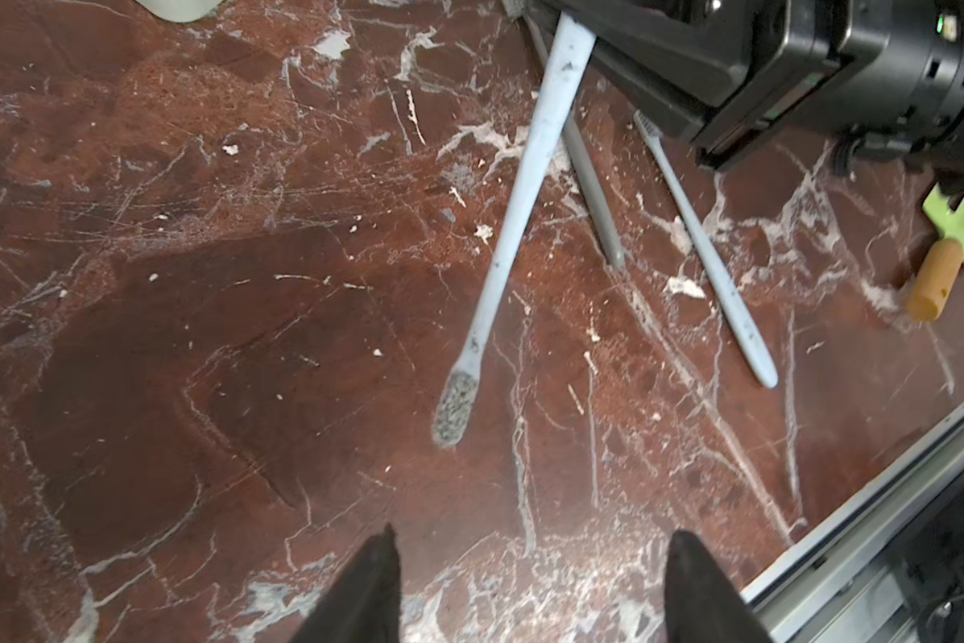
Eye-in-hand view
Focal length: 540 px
Estimate how far the white toothbrush located at (x=573, y=38) sits to the left or right of the gripper tips. -> right: 15 mm
Robot self-check: advance 100 mm in gripper direction; still short of the white toothbrush located at (x=573, y=38)? (Y/N) -> Y
In the gripper's frame, where vertically is the white toothbrush located at (x=573, y=38) compared with the gripper's line of pointing? -> up: 66 mm
